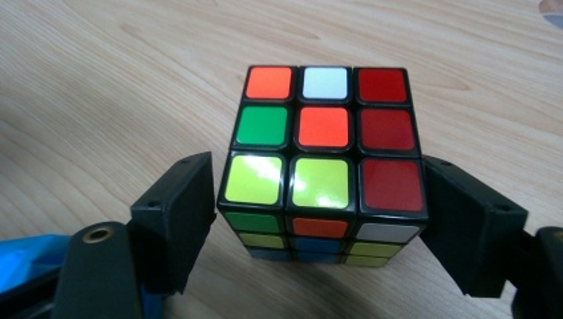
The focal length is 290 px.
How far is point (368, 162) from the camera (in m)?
0.069
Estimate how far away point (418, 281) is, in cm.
11.4
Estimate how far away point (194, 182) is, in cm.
8.1
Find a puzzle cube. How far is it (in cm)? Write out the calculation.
Pixel: (321, 198)
Edges: (225, 163), (421, 168)
Span in the image = √((421 - 225)² + (168 - 163)²) = 196 px
Actual span ≈ 4.7 cm
Depth = focal length × actual span / span in the image = 290 × 4.7 / 196 = 7.0 cm
